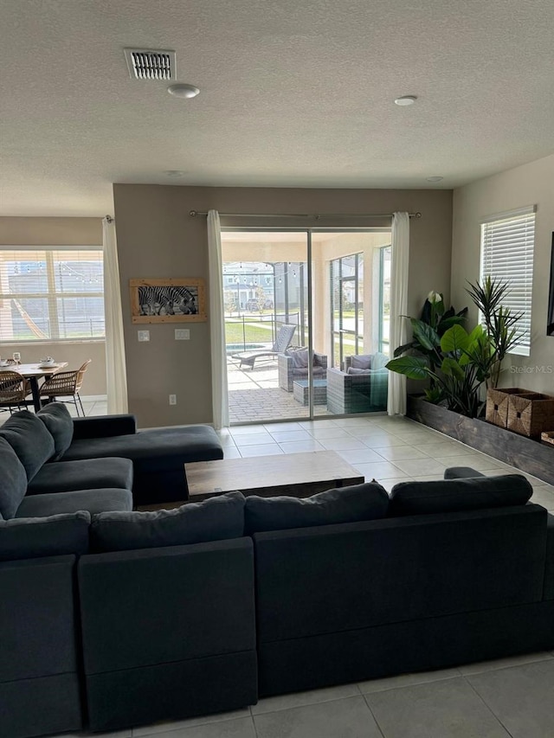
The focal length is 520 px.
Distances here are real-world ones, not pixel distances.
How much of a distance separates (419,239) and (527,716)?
543 centimetres

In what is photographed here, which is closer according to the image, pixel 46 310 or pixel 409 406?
pixel 409 406

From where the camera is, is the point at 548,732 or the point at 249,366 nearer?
the point at 548,732

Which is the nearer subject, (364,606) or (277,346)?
(364,606)

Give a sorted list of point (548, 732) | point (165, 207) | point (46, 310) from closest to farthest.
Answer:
point (548, 732), point (165, 207), point (46, 310)

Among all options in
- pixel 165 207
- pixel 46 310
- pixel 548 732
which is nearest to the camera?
pixel 548 732

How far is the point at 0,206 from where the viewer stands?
6.84 meters

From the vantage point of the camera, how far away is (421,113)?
3596 mm

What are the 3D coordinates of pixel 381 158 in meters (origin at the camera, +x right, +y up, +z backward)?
(0.96, 1.94, -4.82)

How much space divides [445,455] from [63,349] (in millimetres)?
5848

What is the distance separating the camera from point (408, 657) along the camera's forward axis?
81.0 inches

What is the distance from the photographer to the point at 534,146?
447 centimetres

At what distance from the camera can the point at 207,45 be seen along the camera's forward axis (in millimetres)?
2549

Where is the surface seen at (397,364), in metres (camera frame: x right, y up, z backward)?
(1.39, 0.05, -5.99)

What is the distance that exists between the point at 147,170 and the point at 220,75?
2366 millimetres

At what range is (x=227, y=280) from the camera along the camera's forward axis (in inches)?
242

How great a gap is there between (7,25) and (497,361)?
5.07 m

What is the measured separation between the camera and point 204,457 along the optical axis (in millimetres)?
3887

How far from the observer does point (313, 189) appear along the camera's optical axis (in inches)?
242

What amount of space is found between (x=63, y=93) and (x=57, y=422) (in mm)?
2137

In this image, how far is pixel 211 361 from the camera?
20.1 ft

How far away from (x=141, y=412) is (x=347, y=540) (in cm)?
450

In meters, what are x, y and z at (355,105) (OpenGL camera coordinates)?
(0.51, 1.72, -3.41)
